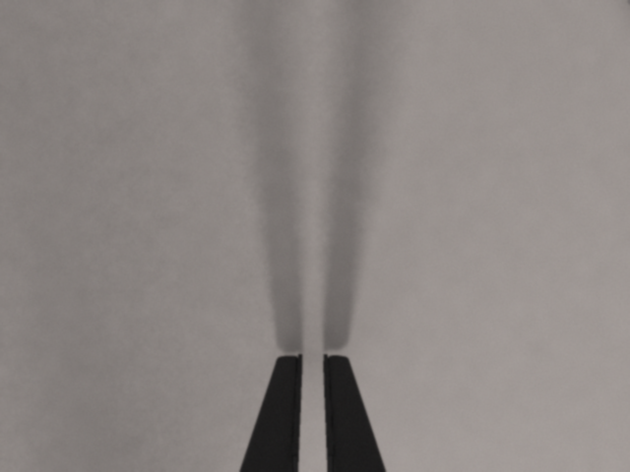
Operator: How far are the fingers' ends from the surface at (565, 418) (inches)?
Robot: roughly 3.4in
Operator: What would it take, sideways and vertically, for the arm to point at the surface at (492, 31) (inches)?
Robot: right: 1.8in, up: 3.5in
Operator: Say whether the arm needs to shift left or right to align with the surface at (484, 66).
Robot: right
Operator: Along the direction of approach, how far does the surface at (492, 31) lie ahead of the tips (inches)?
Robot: roughly 0.2in
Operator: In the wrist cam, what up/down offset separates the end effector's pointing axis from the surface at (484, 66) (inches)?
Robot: up: 3.2in
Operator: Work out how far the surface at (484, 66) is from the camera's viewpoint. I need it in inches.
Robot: roughly 4.1in
